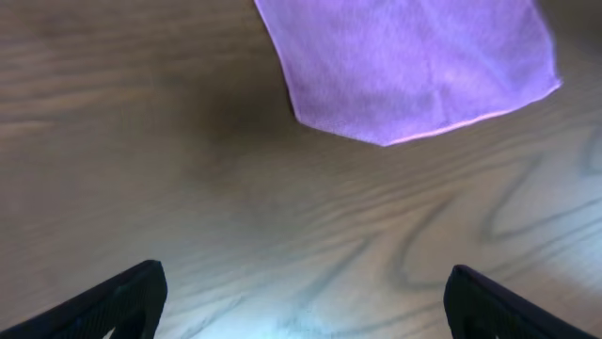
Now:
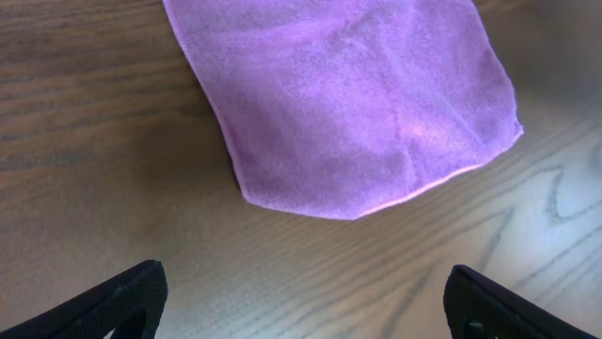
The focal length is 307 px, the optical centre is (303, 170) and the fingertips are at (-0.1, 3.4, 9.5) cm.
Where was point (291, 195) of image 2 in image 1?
[333, 117]
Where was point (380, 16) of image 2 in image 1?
out of view
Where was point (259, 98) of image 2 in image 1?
[312, 42]
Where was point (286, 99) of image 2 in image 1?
[334, 44]
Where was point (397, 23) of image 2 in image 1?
out of view
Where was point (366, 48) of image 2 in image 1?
[406, 4]
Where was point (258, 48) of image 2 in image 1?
[314, 1]
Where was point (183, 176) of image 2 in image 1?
[251, 99]
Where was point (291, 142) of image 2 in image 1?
[336, 77]
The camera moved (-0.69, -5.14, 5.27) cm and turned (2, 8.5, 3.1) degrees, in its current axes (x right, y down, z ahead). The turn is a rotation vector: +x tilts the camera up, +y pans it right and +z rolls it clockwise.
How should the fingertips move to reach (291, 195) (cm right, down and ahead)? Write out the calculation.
Same point in image 1: (333, 117)
Lens distortion: small
With the camera's turn undone = (333, 117) rotated by (-2, -8.5, -3.1) degrees = (285, 128)
Shift in y = 128 − 195 = -67 px
Pixels from centre = 128 − 170 = -42 px
Depth = (focal length × move down − pixels from centre × move ahead) ÷ shift = (307 × (-5.14) − (-42) × 5.27) ÷ (-67) = (-1577.98 − (-221.34)) ÷ (-67) = -1356.64 ÷ (-67) = 20.2 cm
Right of the camera = (x − centre x) × depth ÷ focal length = (291 − 303) × 20.2 ÷ 307 = -0.8 cm
Down from the camera = (y − centre y) × depth ÷ focal length = (195 − 170) × 20.2 ÷ 307 = 1.6 cm
From the fingertips = (right, down, depth) − fingertips = (-0.8, 1.6, 20.2) − (-0.1, 3.4, 9.5) = (-0.7, -1.8, 10.7) cm
Between the fingers? no
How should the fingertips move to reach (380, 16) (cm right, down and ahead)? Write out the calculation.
Same point in image 1: out of view, so can't triangulate
Depth ≈ 25.9 cm
Right of the camera = (x − centre x) × depth ÷ focal length = (380 − 303) × 25.9 ÷ 307 = 6.5 cm
Down from the camera = (y − centre y) × depth ÷ focal length = (16 − 170) × 25.9 ÷ 307 = -13.0 cm
From the fingertips = (right, down, depth) − fingertips = (6.5, -13.0, 25.9) − (-0.1, 3.4, 9.5) = (6.6, -16.4, 16.4) cm
Between the fingers? no
